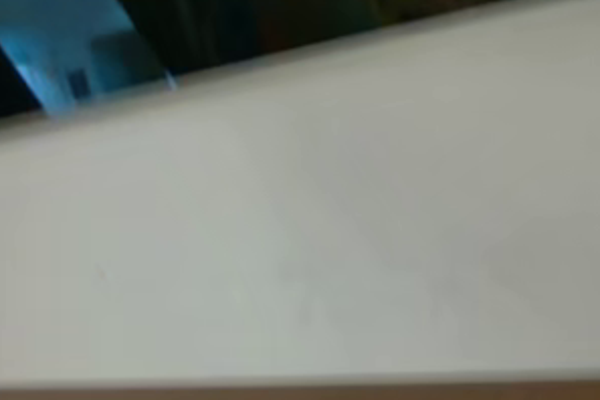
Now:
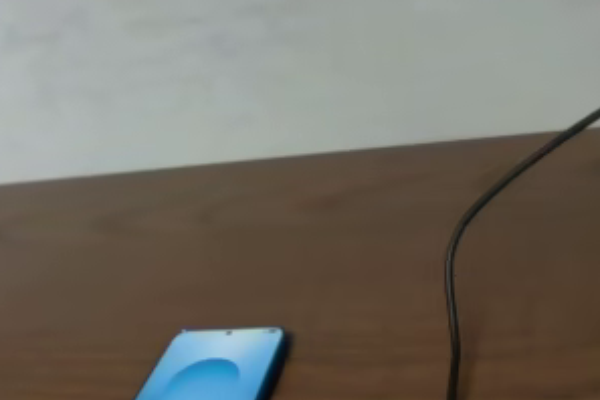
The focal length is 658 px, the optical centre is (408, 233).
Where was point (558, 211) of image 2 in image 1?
out of view
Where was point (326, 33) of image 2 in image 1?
[542, 276]
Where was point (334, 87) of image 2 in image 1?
[547, 321]
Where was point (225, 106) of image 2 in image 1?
[450, 331]
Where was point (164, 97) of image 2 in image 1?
[399, 322]
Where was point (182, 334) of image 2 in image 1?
out of view
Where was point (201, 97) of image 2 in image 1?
[430, 324]
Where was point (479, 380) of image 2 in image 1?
out of view
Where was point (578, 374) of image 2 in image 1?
out of view
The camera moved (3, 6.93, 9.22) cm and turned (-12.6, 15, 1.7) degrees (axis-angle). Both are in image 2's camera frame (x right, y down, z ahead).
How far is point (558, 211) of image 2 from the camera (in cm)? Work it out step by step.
In image 1: out of view, so can't triangulate
Depth ~ 48.0 cm
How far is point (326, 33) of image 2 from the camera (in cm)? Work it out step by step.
In image 1: (542, 276)
Lens distortion: small
Without the rotation = (542, 276) rotated by (12.6, -15, -1.7) degrees = (367, 129)
Disparity in y = 129 - 33 = 96 px
Pixels from centre = 129 - 233 = -104 px
Depth = (focal length * move down - pixels from centre * move ahead) / disparity = (658 * 6.93 - (-104) * 9.22) / 96 = (4559.94 - (-958.88)) / 96 = 5518.82 / 96 = 57.5 cm
